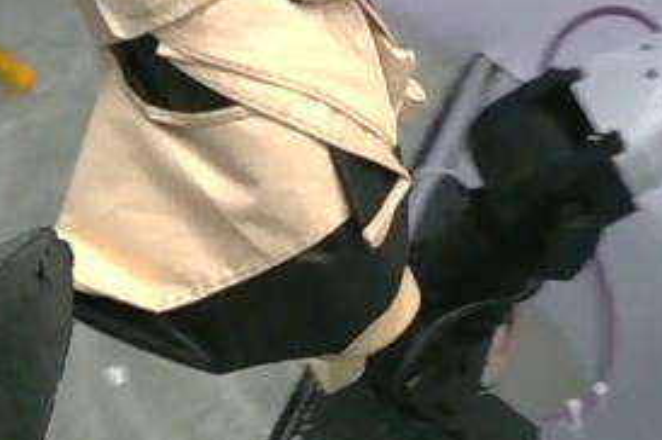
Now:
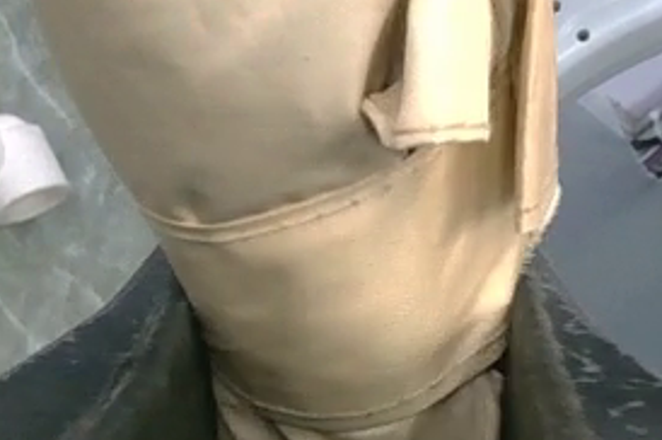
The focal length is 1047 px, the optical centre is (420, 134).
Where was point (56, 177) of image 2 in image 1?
hidden
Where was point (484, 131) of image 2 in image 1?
moved
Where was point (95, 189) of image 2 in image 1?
hidden
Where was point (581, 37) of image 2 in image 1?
out of view
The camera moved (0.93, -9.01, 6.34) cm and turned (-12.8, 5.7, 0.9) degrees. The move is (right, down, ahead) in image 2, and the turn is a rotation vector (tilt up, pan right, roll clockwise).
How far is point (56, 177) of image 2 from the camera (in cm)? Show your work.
Match in image 1: hidden, so can't triangulate
Estimated depth ≈ 43.9 cm
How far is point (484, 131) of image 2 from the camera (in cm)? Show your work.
Match in image 1: it moved, so can't triangulate
Estimated depth ≈ 9.3 cm
